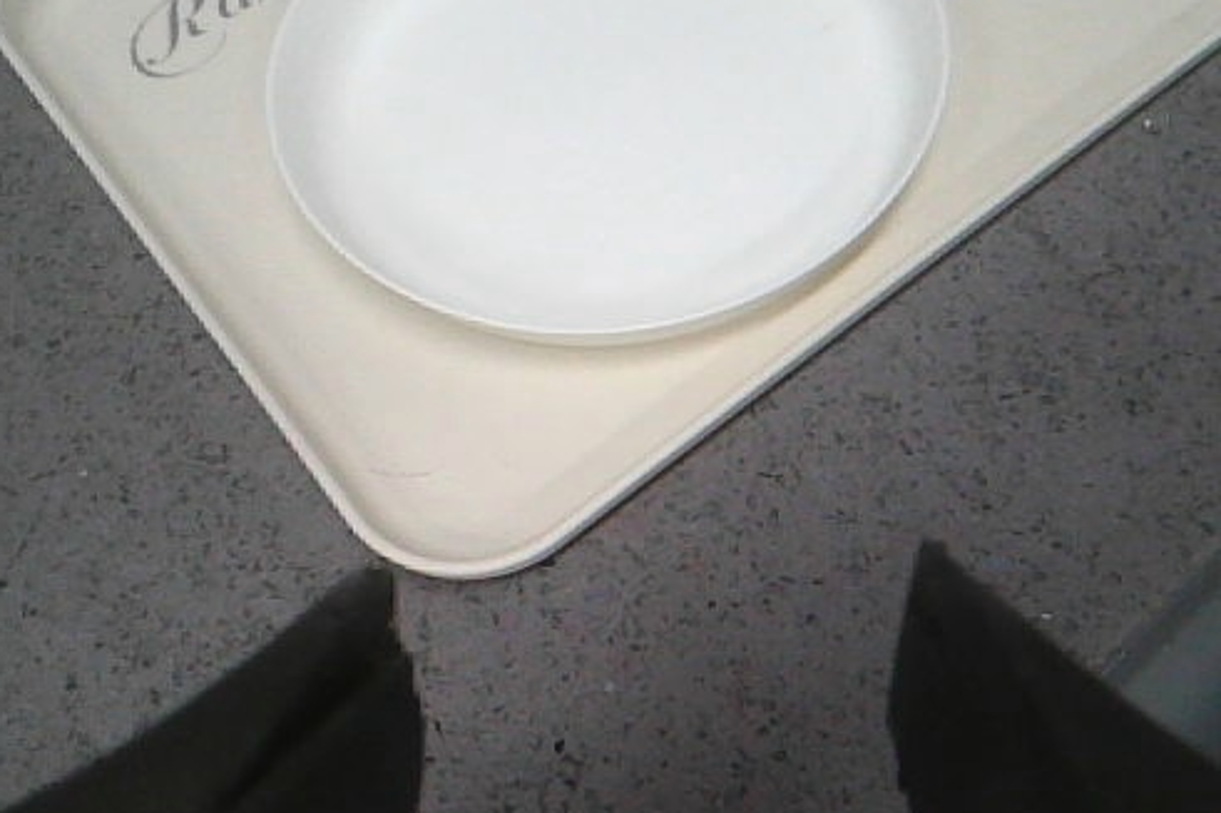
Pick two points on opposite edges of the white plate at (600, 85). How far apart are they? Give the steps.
Actual size ≈ 18.1 cm
Edges: (269, 88), (943, 88)
Size in pixels = 943 - 269 = 674 px
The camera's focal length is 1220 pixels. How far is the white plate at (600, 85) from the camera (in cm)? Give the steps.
Depth = focal length · actual size / size in pixels = 1220 · 18.1 / 674 = 32.8 cm
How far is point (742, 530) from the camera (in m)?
0.280
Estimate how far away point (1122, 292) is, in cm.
30.7
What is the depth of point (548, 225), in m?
0.324
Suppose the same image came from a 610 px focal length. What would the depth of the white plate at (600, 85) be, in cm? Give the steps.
Depth = focal length · actual size / size in pixels = 610 · 18.1 / 674 = 16.4 cm
